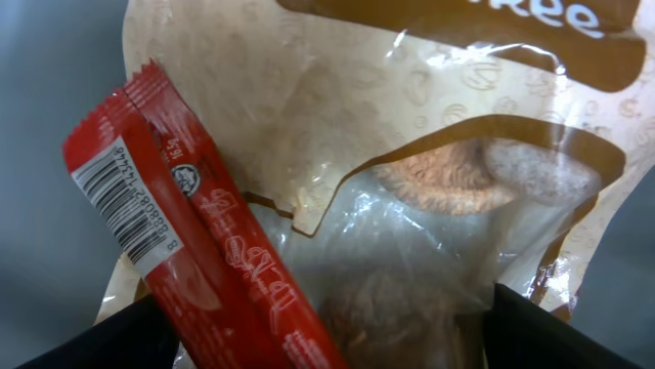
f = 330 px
Question: The surface at (34,236) — depth? Round it.
Answer: Around 0.10 meters

Question: What distance is the surface at (400,334) from the camera at? Round it.
Answer: Around 0.08 meters

Question: Please give distance of the surface at (269,199) from the surface at (637,275). Round it.
Answer: Around 0.11 meters

Question: What is the depth value of the surface at (269,199)? Round it.
Answer: Around 0.09 meters

Question: Give the 3D distance separating the surface at (34,236) and the surface at (205,343). Round it.
Answer: Around 0.08 meters

Question: Based on this photo, what's the distance between the surface at (400,334) and the surface at (48,185)? Round it.
Answer: Around 0.11 meters

Question: depth of the surface at (48,185)
Round it.
Answer: Around 0.10 meters

Question: Does the gap between the lens and the surface at (129,229) exceed 0.05 meters? (Y/N)
Answer: Y

